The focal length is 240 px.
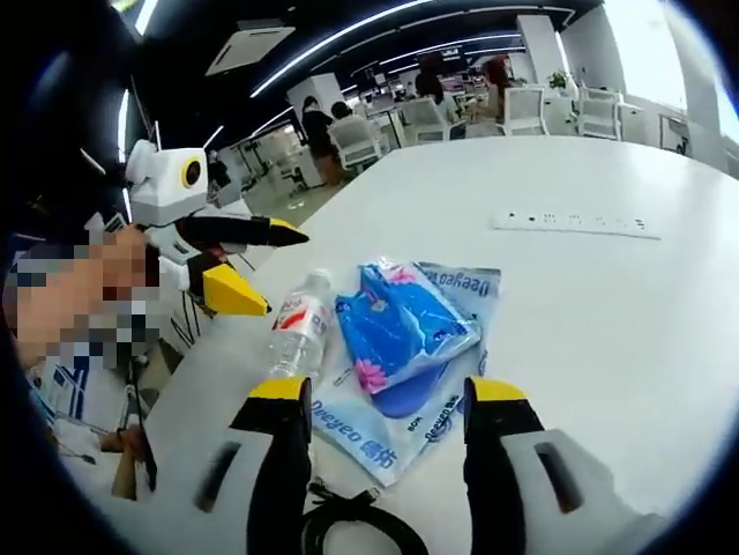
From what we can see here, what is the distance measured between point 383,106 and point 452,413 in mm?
3566

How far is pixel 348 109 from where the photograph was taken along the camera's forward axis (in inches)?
91.30

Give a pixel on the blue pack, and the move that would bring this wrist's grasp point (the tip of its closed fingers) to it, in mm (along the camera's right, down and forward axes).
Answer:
(398, 330), offset (3, -5, 74)

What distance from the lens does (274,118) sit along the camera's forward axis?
154.31 inches

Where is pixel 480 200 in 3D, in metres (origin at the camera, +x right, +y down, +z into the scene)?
(0.171, -0.120, 0.387)

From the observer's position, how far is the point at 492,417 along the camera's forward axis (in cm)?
6.6

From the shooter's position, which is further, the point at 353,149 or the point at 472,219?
the point at 353,149

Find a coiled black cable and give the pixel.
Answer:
[358, 530]

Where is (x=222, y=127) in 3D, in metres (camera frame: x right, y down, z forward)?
(-3.268, -2.904, 3.545)

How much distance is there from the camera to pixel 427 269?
0.273m

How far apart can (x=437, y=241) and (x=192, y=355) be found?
472mm

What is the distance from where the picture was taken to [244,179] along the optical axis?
13.658ft

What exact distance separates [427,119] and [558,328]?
96.85 inches

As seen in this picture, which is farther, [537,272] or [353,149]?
[353,149]

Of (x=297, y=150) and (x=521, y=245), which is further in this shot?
(x=297, y=150)

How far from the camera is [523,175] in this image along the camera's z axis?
41.5 centimetres

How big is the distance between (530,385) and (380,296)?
0.162 m

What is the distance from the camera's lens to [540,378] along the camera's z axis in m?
0.151

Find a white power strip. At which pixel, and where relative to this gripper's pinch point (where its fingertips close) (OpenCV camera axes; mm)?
(575, 222), offset (266, -123, 135)

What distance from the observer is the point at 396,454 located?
0.455 feet
